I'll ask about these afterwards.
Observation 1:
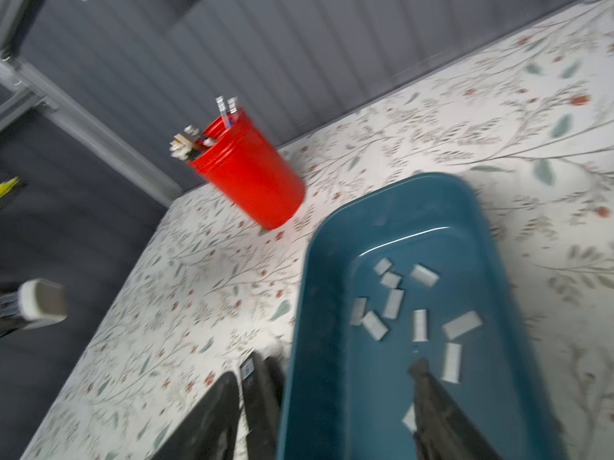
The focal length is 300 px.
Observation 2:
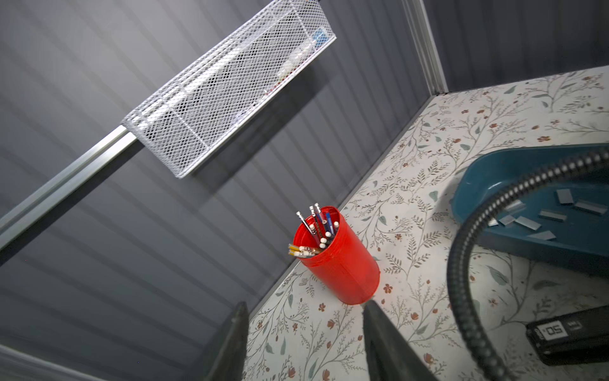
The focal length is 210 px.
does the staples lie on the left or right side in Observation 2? right
